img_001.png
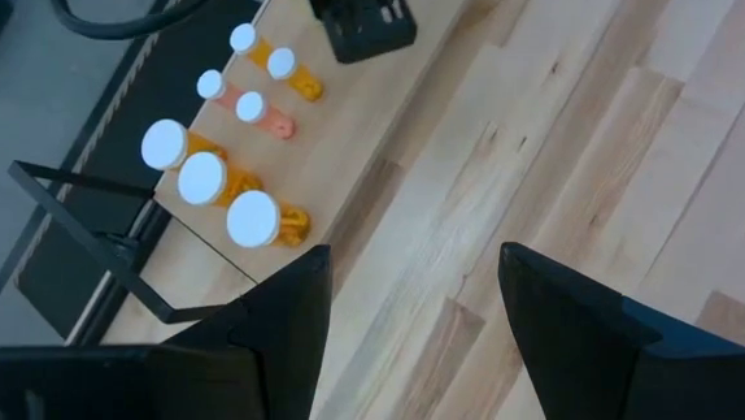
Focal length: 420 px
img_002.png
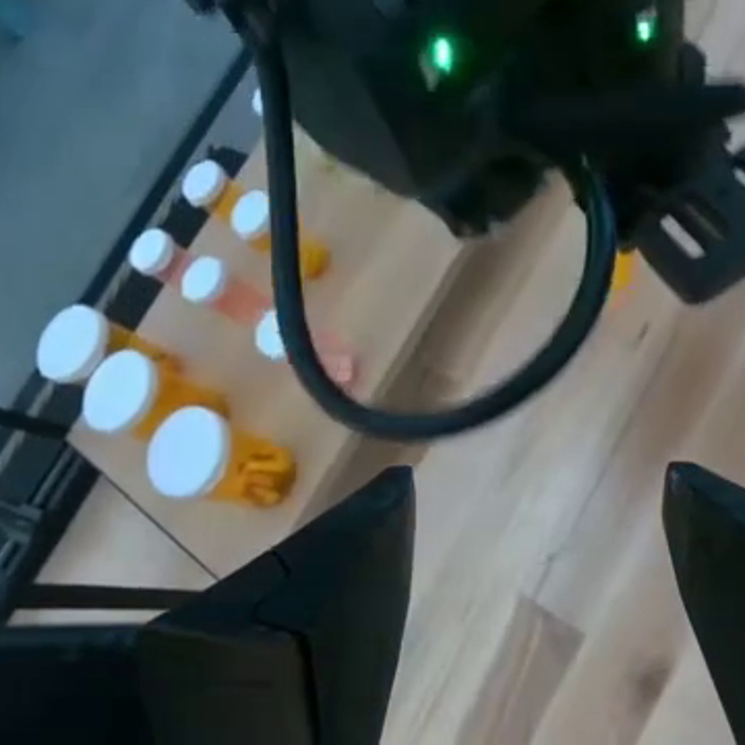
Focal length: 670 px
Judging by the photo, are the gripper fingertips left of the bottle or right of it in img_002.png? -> right
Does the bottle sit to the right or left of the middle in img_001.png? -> left
